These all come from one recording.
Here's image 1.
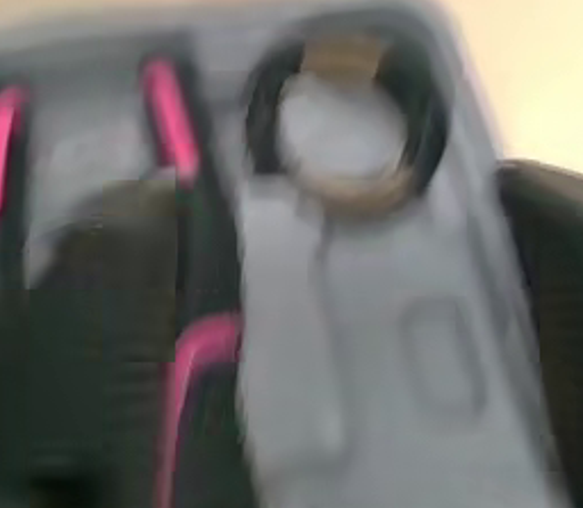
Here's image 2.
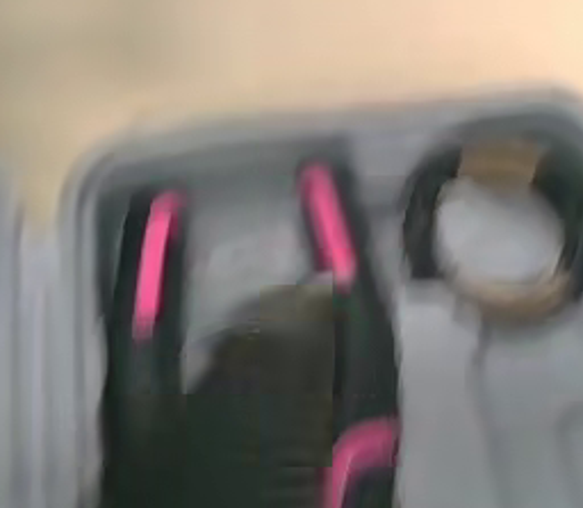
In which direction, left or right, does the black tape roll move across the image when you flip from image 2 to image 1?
left
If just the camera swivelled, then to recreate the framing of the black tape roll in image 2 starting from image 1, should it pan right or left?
left
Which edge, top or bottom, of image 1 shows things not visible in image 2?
bottom
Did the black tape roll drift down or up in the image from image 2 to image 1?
up
